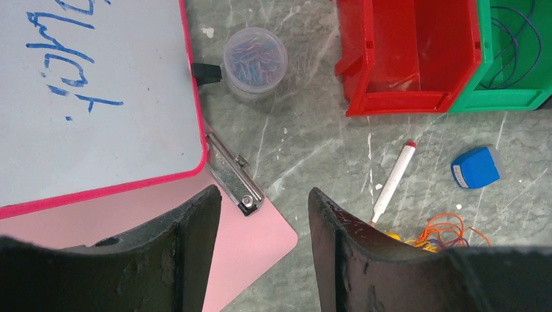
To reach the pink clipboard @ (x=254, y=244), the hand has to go left.
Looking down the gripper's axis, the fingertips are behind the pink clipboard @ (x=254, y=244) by 3.8cm.
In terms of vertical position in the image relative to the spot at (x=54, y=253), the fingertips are further up.
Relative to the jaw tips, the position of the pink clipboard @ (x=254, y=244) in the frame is lower.
